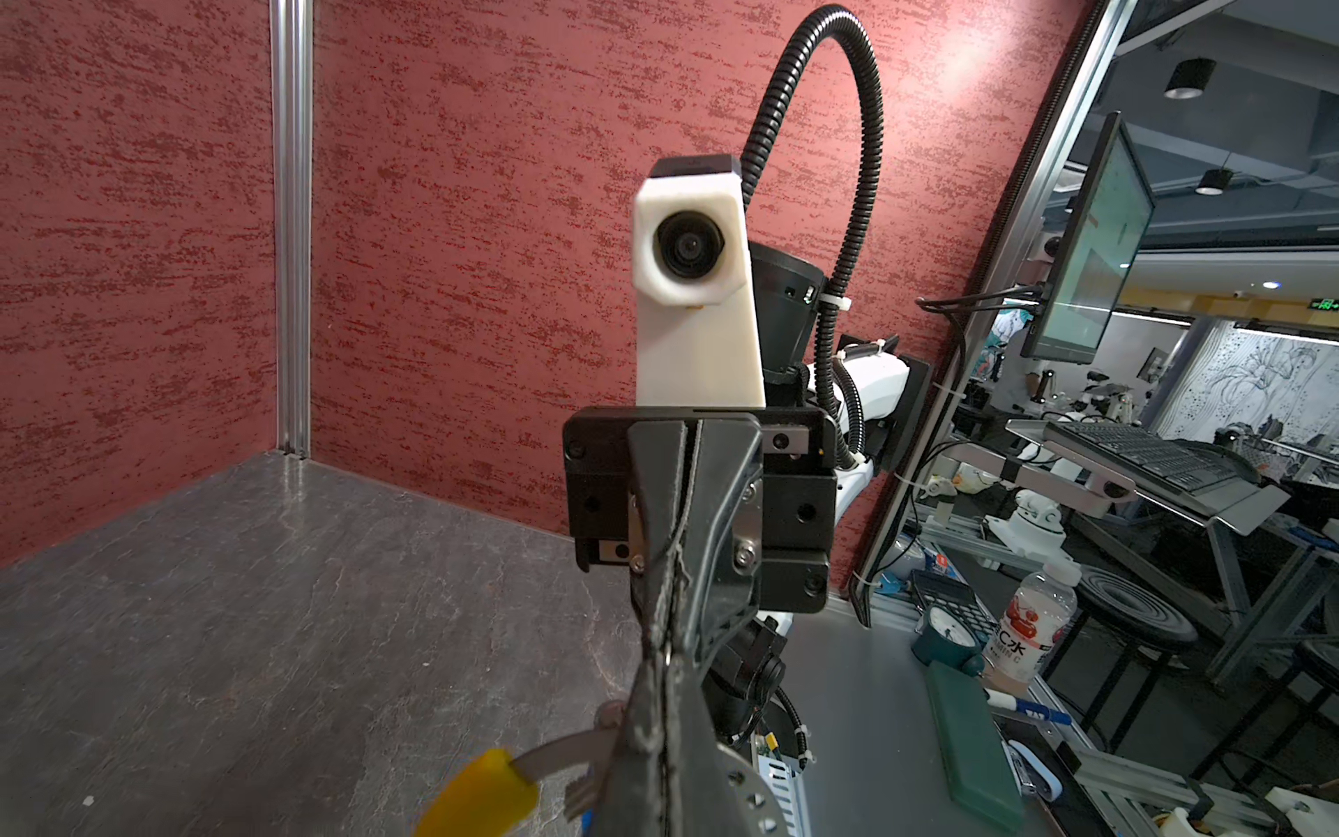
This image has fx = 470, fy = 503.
1. Which is farther from the spot the photo was taken from, the keyboard near column 1169, row 466 or the bottle? Return JSON.
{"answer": "bottle"}
2. I need the length of the bottle. In inches, please. Return JSON.
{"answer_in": 8.1}
3. Let me check the distance from the monitor near column 1109, row 222 to the bottle near column 1043, row 605. In inches, please. Return JSON.
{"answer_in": 18.6}
